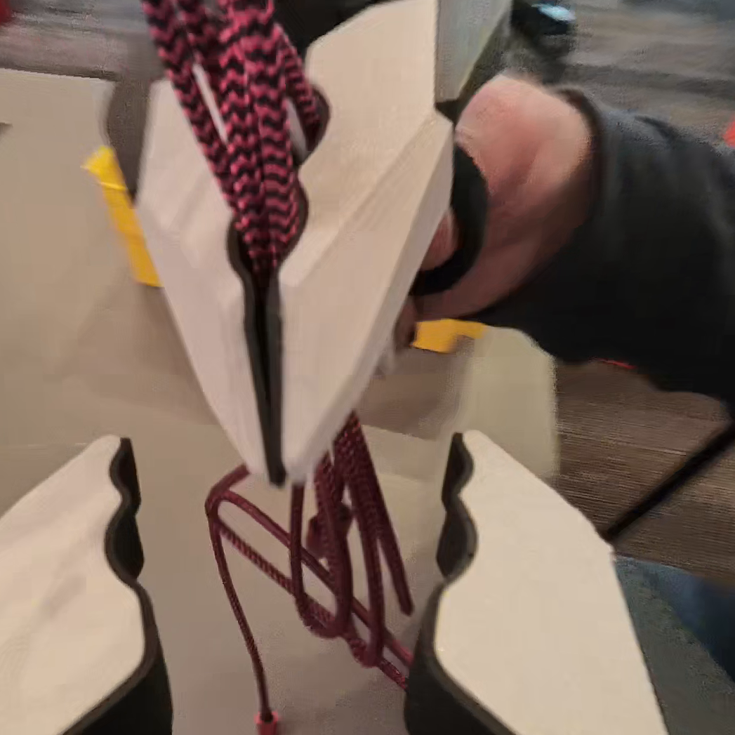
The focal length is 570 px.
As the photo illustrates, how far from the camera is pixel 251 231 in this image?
93 millimetres

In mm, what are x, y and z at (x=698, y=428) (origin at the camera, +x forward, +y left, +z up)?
(1429, -753, -165)

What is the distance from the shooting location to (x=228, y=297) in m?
0.087

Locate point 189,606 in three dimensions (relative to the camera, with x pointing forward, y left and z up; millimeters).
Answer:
(299, 104, -140)

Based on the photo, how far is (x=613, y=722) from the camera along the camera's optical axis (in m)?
0.062

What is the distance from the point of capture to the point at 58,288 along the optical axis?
1.526 ft

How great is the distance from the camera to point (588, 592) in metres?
0.082

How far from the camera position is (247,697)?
0.886ft

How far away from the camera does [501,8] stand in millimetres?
122

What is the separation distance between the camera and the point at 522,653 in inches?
2.77

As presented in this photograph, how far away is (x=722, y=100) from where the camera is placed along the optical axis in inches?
102.90
